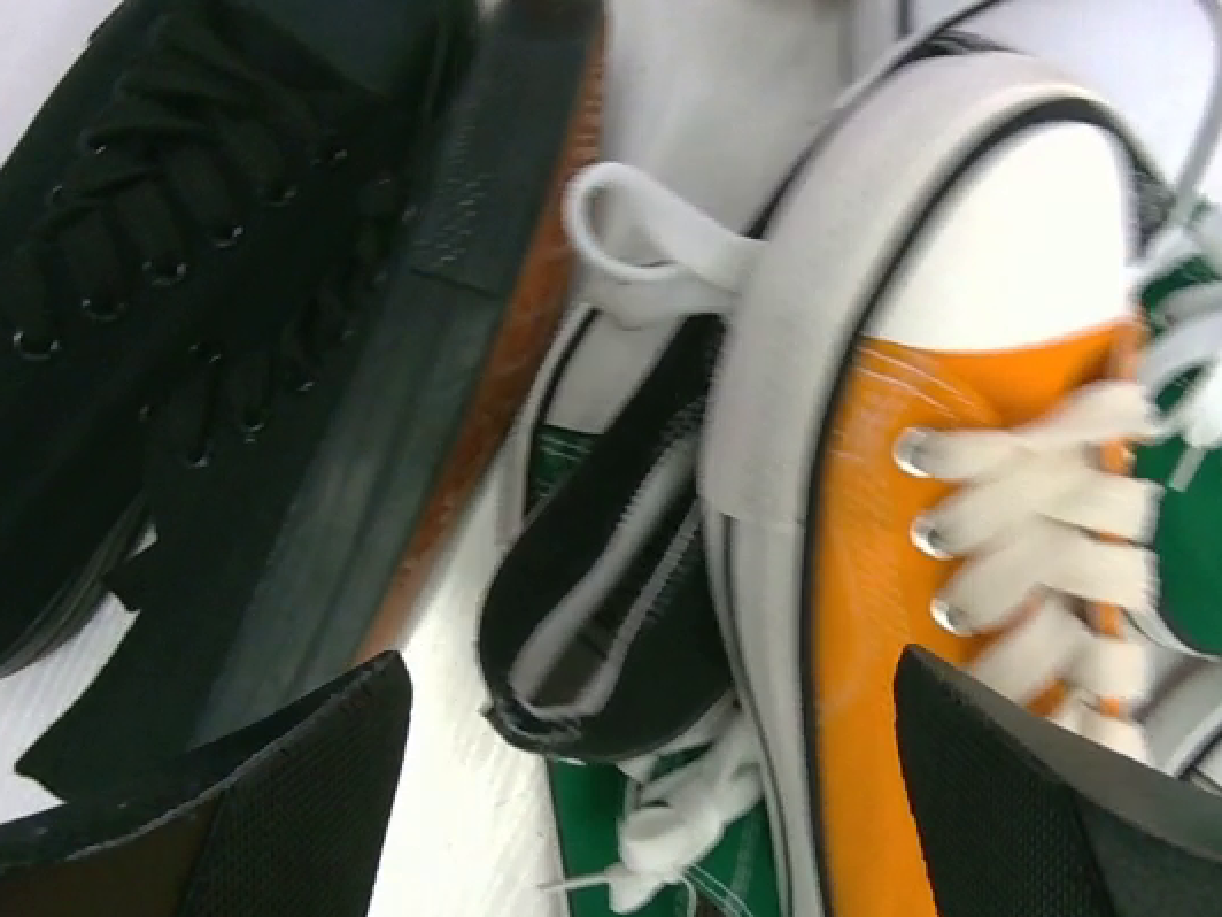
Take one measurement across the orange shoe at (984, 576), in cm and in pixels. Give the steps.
True size ≈ 8.4 cm
Endpoints: (715, 585), (1152, 572)
Apparent size = √((1152 − 715)² + (585 − 572)²) = 437 px
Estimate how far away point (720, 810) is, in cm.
23.0
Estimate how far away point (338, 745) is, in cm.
11.6
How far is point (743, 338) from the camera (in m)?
0.164
